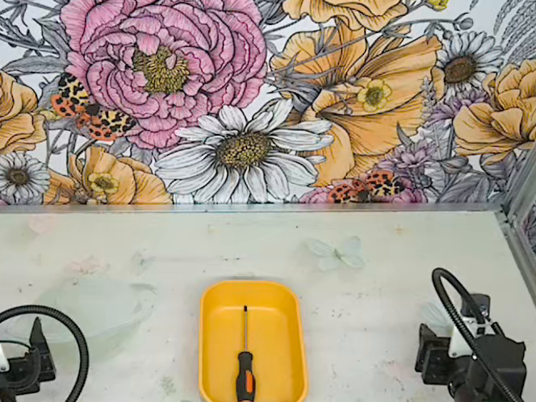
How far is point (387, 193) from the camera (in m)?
1.269
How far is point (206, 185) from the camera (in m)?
1.243
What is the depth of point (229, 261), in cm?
115.6
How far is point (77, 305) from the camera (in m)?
1.086
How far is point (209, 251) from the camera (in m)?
1.195
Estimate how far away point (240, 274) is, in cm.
113.7
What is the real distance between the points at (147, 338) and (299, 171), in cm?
45.5
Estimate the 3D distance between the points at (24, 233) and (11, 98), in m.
0.262
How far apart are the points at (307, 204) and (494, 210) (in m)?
0.385
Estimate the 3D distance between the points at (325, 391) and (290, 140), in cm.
47.1
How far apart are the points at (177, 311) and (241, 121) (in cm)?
36.6
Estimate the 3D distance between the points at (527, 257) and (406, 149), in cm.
33.5
